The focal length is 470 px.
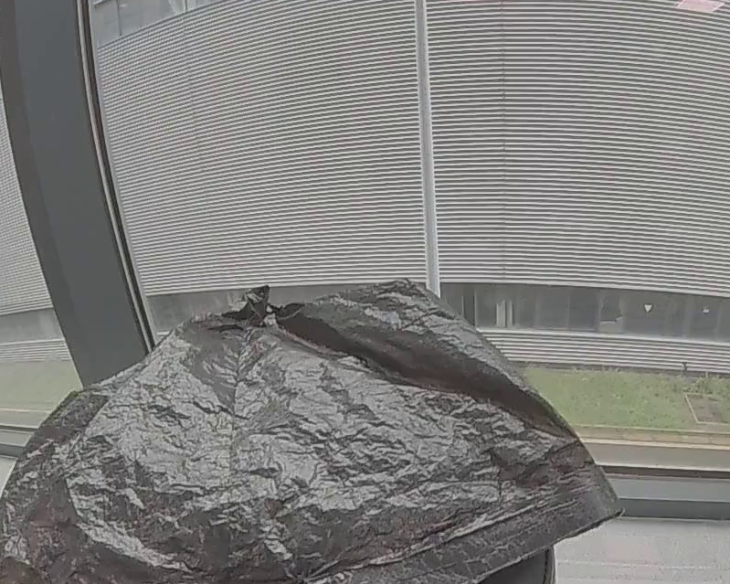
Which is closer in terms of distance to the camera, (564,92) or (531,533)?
(531,533)

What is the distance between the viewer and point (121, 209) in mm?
947

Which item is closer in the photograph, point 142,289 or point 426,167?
point 426,167

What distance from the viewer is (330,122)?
780 millimetres

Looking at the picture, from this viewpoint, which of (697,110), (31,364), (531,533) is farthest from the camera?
(31,364)

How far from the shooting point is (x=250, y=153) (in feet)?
2.739

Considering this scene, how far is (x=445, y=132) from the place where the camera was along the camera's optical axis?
2.395 ft

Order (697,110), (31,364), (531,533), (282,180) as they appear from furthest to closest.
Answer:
(31,364) → (282,180) → (697,110) → (531,533)

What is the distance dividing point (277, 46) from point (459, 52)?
0.938 feet

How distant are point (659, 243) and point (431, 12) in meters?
0.488

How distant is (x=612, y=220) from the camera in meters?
0.685

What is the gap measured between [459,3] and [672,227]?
1.512ft

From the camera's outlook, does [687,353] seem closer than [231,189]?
Yes

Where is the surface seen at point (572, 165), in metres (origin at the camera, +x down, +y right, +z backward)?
(-0.201, 0.300, -0.684)

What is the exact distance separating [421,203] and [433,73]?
0.650 feet

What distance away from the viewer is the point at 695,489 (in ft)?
2.278

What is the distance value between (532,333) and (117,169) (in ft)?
2.749

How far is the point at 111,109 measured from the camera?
2.912 feet

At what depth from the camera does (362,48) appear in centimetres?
73.2

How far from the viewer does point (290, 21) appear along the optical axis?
29.56 inches

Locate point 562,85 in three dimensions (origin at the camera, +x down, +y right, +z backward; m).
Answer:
(-0.314, 0.270, -0.657)

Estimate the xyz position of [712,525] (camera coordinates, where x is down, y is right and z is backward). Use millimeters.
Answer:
(400, 639, -652)

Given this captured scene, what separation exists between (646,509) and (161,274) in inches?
41.20
